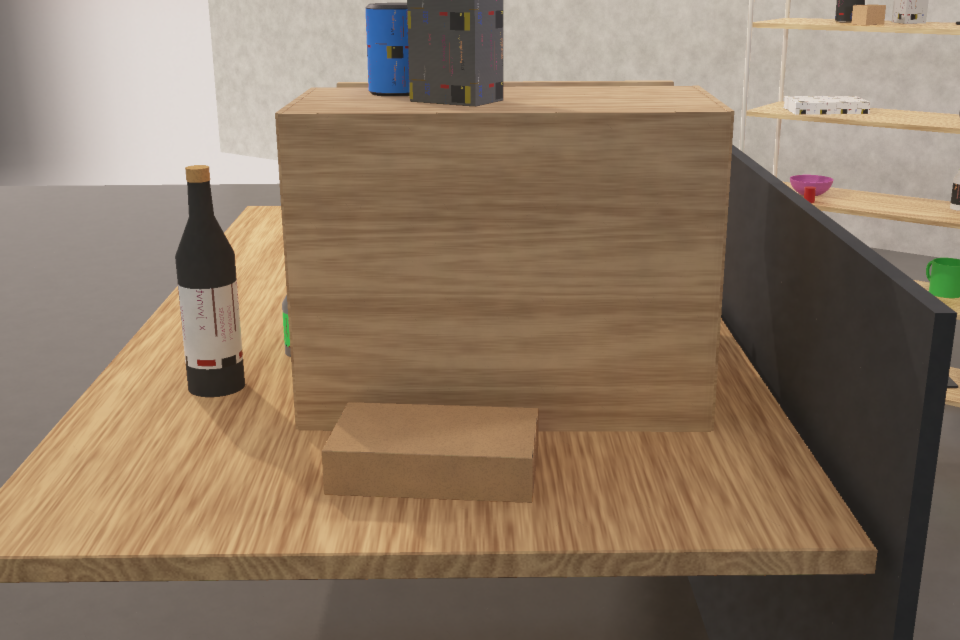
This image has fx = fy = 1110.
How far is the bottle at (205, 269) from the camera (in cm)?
145.9
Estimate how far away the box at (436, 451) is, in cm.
119.9
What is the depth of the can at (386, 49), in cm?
141.5
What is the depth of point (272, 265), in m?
2.083
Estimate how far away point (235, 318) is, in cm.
146.1
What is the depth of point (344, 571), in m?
1.092
